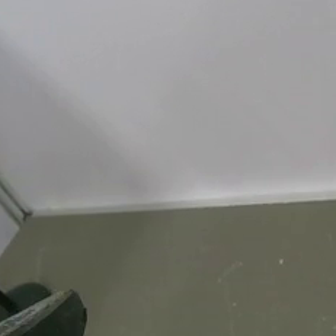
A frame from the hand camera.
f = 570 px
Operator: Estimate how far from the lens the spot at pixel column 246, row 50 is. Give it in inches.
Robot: 29.8 in
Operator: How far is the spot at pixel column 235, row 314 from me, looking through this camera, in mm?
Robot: 738 mm
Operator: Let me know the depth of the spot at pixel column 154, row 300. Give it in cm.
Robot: 82.5 cm
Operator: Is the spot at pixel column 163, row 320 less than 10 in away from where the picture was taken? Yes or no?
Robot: no
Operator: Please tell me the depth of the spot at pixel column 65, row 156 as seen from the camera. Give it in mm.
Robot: 1039 mm
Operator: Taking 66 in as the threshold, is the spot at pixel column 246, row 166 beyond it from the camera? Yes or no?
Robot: no
